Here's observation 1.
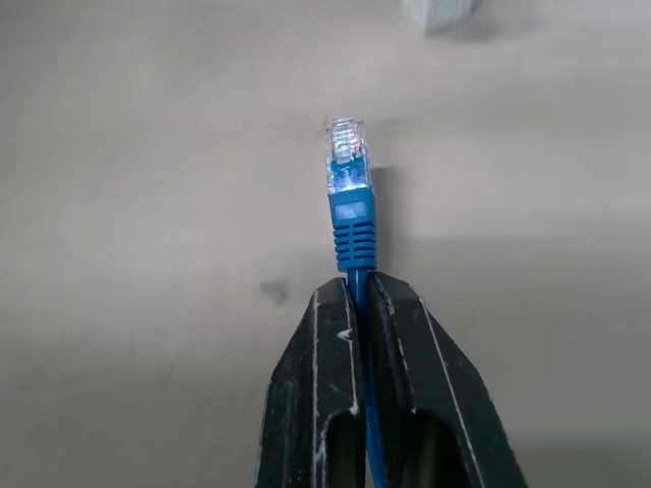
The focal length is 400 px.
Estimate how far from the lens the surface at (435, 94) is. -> 12.6 cm.
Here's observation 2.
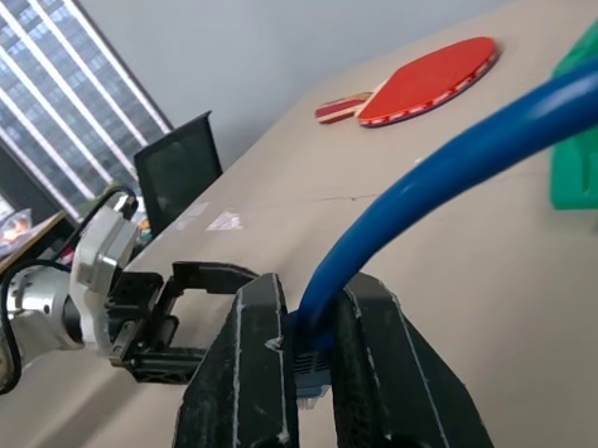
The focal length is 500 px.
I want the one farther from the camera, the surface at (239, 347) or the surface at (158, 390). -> The surface at (158, 390).
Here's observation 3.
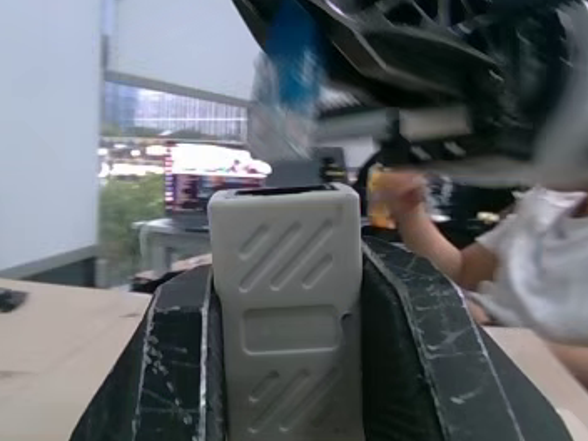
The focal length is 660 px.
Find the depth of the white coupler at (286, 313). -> 8.6 cm.
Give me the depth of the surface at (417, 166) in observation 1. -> 11.8 cm.
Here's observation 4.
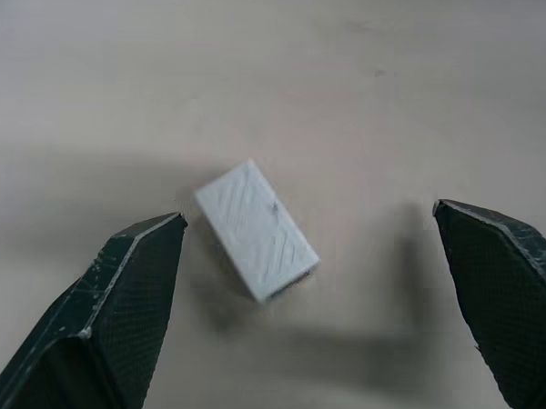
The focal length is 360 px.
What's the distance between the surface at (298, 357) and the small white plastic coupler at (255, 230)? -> 3.5 cm.
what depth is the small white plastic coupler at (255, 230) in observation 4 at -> 9.2 cm.
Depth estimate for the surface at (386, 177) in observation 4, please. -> 10.9 cm.
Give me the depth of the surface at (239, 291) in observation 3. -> 8.4 cm.
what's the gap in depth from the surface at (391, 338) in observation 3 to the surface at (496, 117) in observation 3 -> 9.7 cm.
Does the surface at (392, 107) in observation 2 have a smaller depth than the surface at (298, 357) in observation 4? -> No.
